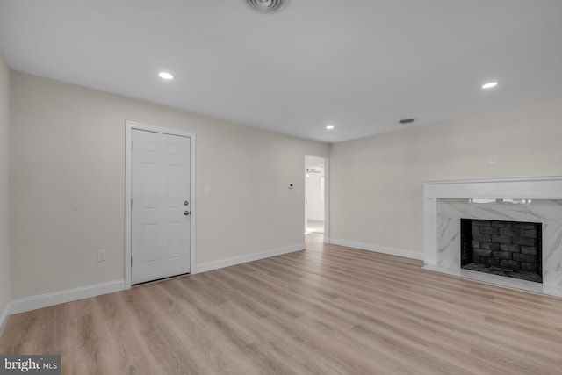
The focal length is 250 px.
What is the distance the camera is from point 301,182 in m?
5.40

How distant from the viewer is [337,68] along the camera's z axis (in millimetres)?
2459

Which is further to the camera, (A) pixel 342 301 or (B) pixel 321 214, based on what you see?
(B) pixel 321 214

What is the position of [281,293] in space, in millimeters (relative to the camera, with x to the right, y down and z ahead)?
(5, 1301, 3018)

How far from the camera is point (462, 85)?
9.26 ft

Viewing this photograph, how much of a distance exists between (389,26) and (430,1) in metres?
0.29

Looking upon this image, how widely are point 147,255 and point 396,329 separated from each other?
122 inches

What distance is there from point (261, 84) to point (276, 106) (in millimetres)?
710

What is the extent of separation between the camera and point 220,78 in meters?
2.69

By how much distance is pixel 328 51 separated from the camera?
85.0 inches

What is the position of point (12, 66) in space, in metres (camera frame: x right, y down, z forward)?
(-2.63, -1.19, 2.42)

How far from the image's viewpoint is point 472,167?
155 inches

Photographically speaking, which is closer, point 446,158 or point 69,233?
point 69,233

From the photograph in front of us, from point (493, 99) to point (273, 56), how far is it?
303cm

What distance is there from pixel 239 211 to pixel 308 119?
1975 millimetres

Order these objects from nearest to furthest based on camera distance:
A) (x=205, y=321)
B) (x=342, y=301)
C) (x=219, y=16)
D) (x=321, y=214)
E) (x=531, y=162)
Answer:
(x=219, y=16)
(x=205, y=321)
(x=342, y=301)
(x=531, y=162)
(x=321, y=214)

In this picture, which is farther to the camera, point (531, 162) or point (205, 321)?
point (531, 162)

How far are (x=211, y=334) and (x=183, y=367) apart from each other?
419 millimetres

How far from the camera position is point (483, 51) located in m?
2.14

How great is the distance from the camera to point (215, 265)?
400cm

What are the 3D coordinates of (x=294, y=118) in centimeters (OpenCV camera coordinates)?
(22, -114, 405)

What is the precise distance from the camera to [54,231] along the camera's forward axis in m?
2.69

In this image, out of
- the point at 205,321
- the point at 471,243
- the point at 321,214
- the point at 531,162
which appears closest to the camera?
the point at 205,321
